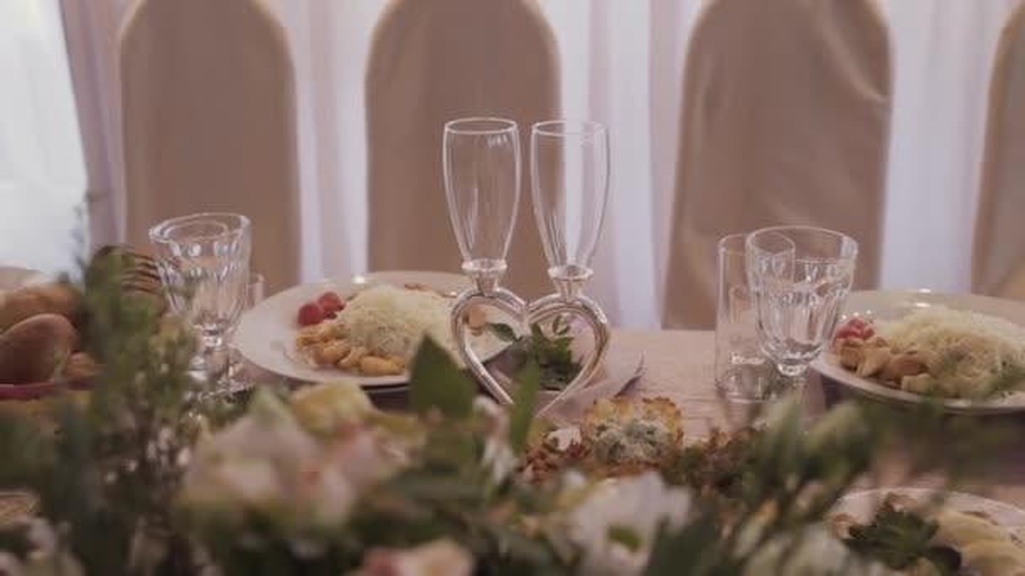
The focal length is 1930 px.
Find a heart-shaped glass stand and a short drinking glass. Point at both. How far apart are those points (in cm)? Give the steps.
Heart-shaped glass stand: at (530, 317), depth ≈ 163.0 cm
Short drinking glass: at (206, 280), depth ≈ 166.8 cm
Gap across the image ≈ 28.1 cm
Depth gap = 166.8 − 163.0 = 3.8 cm
Total distance = √(gap across the image² + depth gap²) = √(28.1² + 3.8²) = 28.4 cm
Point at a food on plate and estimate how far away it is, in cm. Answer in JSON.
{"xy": [375, 327], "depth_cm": 182.5}
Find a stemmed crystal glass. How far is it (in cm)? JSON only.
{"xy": [482, 219], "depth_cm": 160.3}
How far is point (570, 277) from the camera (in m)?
1.616
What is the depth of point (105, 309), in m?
1.067
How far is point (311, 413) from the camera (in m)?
1.016
